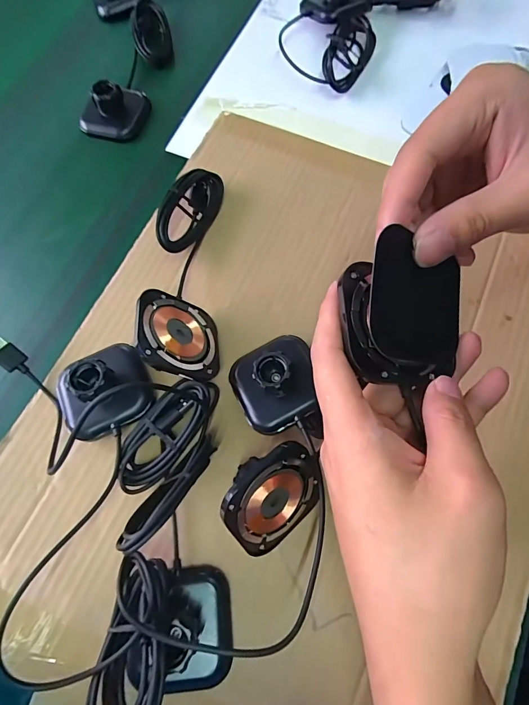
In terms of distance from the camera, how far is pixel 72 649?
8.25 inches

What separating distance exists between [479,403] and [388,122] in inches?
11.05

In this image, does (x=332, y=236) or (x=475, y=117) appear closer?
(x=475, y=117)

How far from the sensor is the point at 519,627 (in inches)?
8.36

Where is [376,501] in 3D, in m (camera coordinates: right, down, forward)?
(0.040, 0.053, 0.131)

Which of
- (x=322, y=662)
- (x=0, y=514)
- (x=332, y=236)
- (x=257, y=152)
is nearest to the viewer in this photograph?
(x=322, y=662)

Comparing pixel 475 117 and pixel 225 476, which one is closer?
pixel 475 117

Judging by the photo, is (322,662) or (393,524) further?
(322,662)

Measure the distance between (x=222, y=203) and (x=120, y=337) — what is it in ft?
0.45

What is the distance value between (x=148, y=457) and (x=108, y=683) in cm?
11.3

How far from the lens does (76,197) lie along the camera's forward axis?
346 millimetres

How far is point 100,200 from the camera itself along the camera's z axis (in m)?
0.34

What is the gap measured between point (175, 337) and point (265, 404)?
73 millimetres

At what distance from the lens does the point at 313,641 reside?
0.21 m

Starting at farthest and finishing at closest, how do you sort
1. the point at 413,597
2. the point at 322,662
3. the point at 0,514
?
1. the point at 0,514
2. the point at 322,662
3. the point at 413,597

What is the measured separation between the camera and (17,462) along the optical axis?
9.59 inches

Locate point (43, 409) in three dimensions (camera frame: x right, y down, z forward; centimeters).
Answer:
(-15.2, 3.9, 25.1)

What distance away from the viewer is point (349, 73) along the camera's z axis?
1.115ft

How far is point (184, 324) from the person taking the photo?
0.25 meters

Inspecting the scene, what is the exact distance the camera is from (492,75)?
145 mm

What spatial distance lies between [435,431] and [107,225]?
0.33 metres

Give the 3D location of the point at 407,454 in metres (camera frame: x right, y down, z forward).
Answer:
(0.056, 0.040, 0.142)

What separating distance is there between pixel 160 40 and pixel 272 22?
0.383 feet
